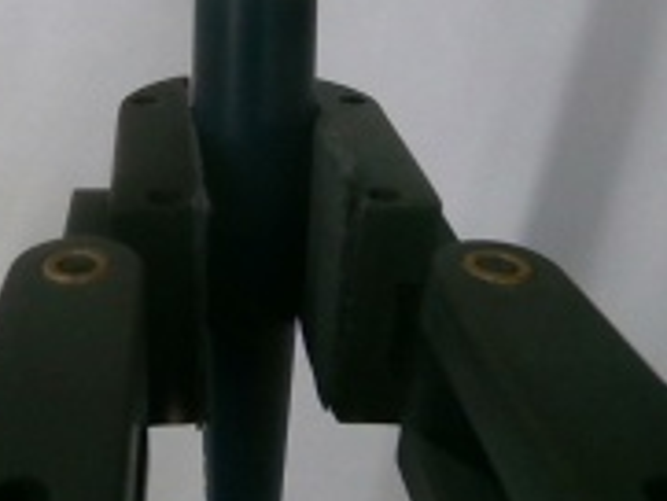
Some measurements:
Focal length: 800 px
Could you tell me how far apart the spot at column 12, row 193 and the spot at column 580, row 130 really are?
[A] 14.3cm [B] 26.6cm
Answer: A
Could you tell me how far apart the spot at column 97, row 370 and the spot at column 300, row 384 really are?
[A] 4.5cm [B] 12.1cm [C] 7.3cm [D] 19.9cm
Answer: B
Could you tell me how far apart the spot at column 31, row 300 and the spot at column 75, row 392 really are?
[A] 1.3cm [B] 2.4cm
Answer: A
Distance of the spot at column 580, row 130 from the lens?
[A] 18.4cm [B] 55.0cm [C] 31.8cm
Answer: A
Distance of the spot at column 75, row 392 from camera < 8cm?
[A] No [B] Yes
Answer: B
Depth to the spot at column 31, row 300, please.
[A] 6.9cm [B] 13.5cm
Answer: A
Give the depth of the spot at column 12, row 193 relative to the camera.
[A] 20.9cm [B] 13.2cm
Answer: A
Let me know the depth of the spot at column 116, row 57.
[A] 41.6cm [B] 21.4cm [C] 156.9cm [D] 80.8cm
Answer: B
